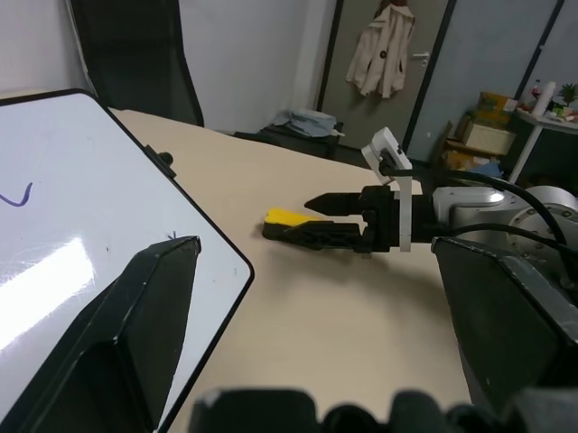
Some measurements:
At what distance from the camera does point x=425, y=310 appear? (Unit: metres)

0.311 metres

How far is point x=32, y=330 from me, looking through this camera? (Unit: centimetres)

15.3 centimetres

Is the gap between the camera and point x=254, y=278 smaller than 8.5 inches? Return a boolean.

False

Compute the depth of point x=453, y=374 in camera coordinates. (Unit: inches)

10.0 inches

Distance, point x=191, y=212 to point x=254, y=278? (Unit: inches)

3.0 inches

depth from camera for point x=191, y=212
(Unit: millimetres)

270 millimetres

